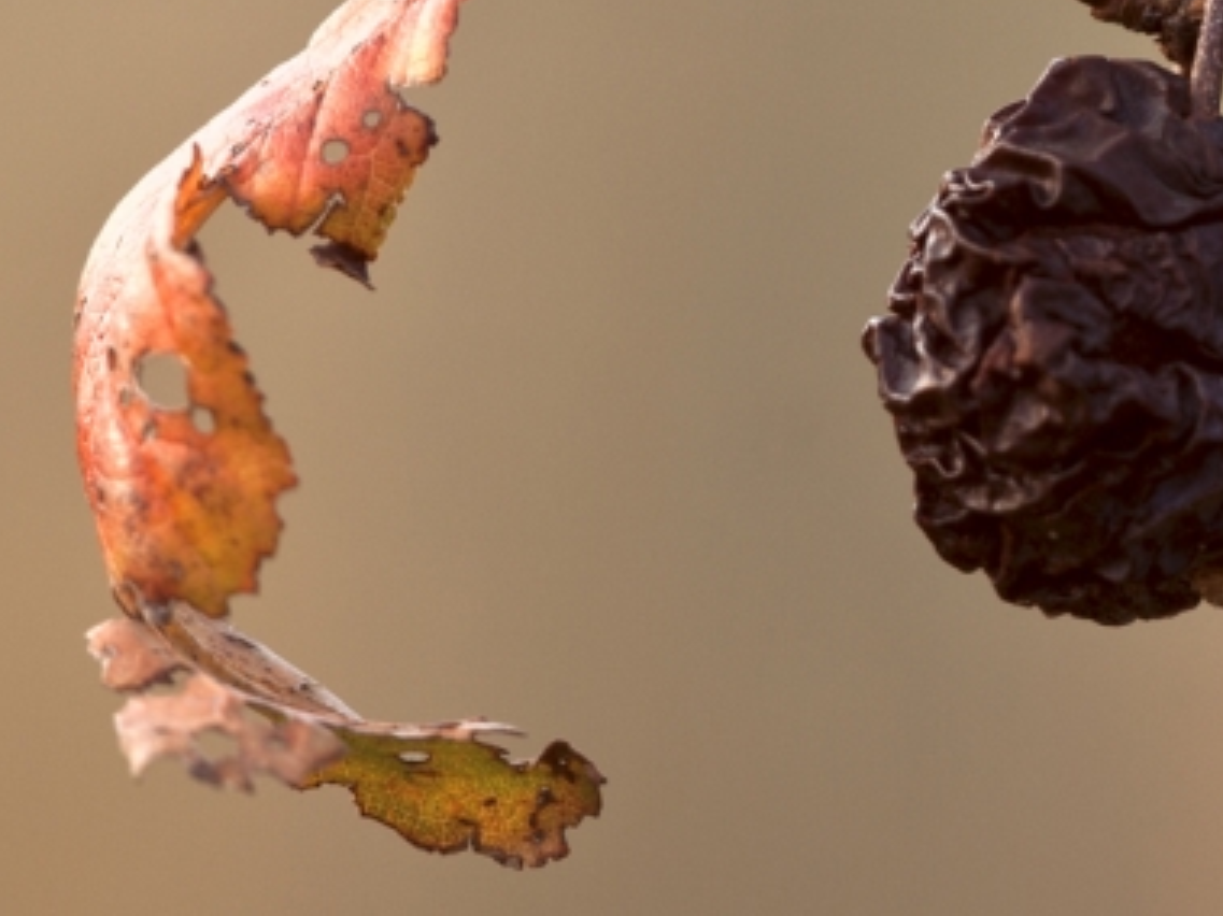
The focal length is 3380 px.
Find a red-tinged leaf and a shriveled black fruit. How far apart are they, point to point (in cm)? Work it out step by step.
Red-tinged leaf: at (221, 430), depth ≈ 12.9 cm
Shriveled black fruit: at (1118, 349), depth ≈ 13.7 cm
Offset in the image plane ≈ 3.5 cm
Depth offset = 13.7 - 12.9 = 0.8 cm
Total distance = √(offset in the image plane² + depth offset²) = √(3.5² + 0.8²) = 3.6 cm
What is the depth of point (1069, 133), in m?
0.139
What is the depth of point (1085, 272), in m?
0.137
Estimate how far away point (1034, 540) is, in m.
0.138
